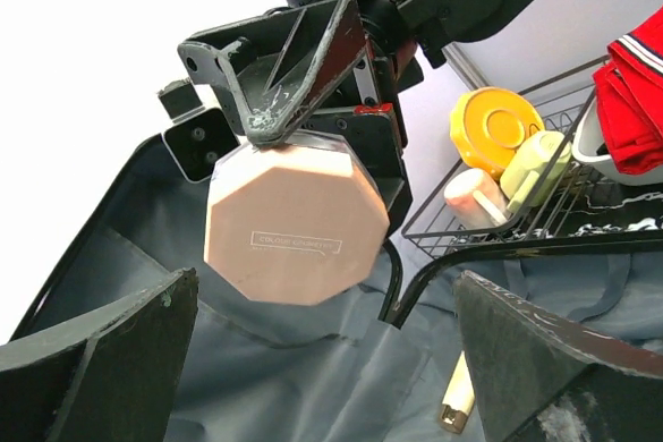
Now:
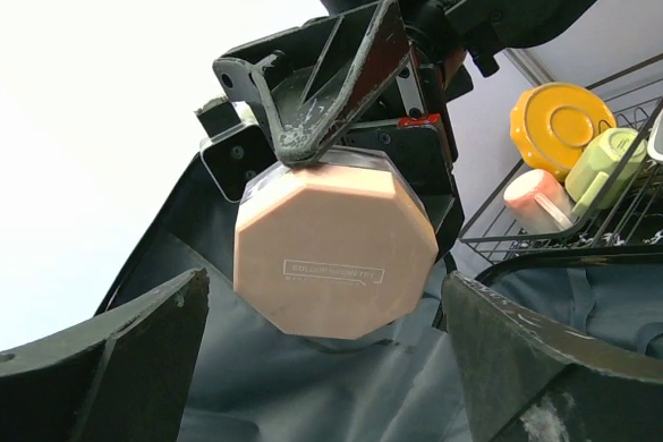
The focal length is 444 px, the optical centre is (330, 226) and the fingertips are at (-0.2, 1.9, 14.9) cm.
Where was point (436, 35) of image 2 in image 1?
[390, 28]
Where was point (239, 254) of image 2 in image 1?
[210, 227]
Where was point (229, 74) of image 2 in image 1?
[194, 57]
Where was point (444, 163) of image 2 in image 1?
[395, 149]
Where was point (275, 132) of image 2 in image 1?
[244, 114]
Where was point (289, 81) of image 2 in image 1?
[253, 67]
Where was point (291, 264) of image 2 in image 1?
[258, 236]
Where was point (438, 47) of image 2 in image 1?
[391, 39]
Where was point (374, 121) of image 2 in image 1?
[332, 108]
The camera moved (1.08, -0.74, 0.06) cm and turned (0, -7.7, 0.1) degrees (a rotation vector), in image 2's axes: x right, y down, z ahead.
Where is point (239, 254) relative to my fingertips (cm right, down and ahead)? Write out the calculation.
In image 1: (210, 227)
Lens distortion: small
With the camera's turn undone = (210, 227) rotated by (0, 7.7, -0.1) degrees = (272, 227)
Disparity in x = 272 − 239 = 33 px
Pixels from centre = 272 − 330 = -58 px
Depth = (focal length × move right − pixels from centre × move ahead) / disparity = (444 × 1.08 − (-58) × 0.06) / 33 = (479.52 − (-3.48)) / 33 = 483 / 33 = 14.6 cm
Right of the camera = (x − centre x) × depth / focal length = (239 − 330) × 14.6 / 444 = -3.0 cm
Down from the camera = (y − centre y) × depth / focal length = (254 − 226) × 14.6 / 444 = 0.9 cm
Offset = (right, down, depth) − fingertips = (-3.0, 0.9, 14.6) − (-0.2, 1.9, 14.9) = (-2.8, -1.0, -0.3) cm
Between the fingers? maybe
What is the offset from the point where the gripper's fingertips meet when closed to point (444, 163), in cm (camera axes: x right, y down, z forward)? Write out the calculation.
In image 1: (395, 149)
Lens distortion: small
With the camera's turn undone = (395, 149) rotated by (0, 7.7, -0.1) degrees = (457, 147)
Disparity in y = 147 − 163 = -16 px
Pixels from centre = 147 − 226 = -79 px
Depth = (focal length × move down − pixels from centre × move ahead) / disparity = (444 × (-0.74) − (-79) × 0.06) / (-16) = (-328.56 − (-4.74)) / (-16) = -323.82 / (-16) = 20.2 cm
Right of the camera = (x − centre x) × depth / focal length = (444 − 330) × 20.2 / 444 = 5.2 cm
Down from the camera = (y − centre y) × depth / focal length = (163 − 226) × 20.2 / 444 = -2.9 cm
Offset = (right, down, depth) − fingertips = (5.2, -2.9, 20.2) − (-0.2, 1.9, 14.9) = (5.4, -4.8, 5.3) cm
Between the fingers? no
